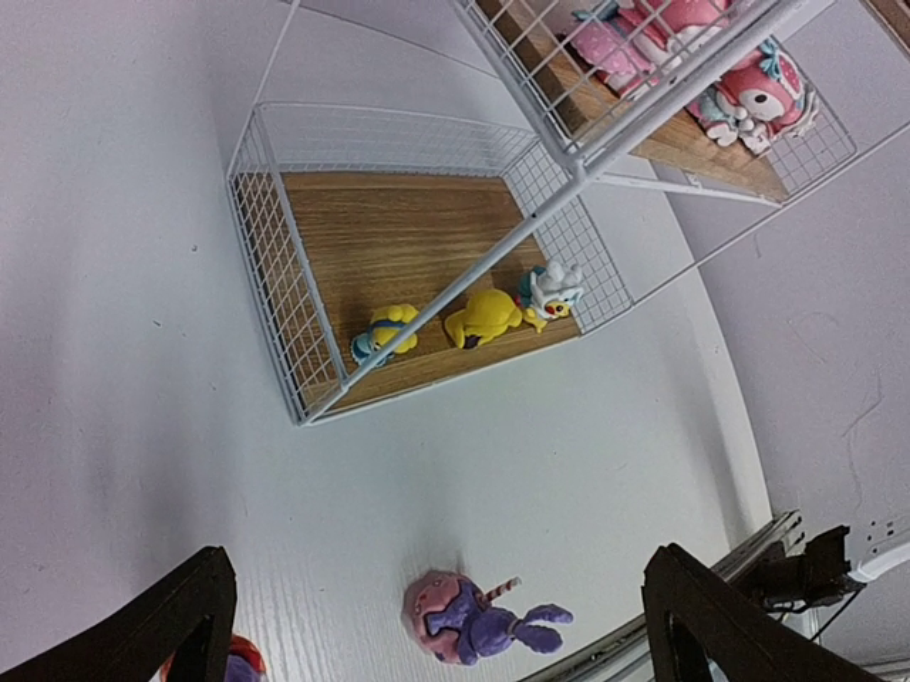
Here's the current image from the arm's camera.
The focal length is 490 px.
> Would the gripper have to move left to line up with the bottom tier?
yes
> Is the Euclidean distance from the gripper fingertips to the yellow toy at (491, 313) greater than 60 cm?
no
> With a forward move of 80 cm, do the fingertips end up beyond where they'd be level with the bottom tier?
yes
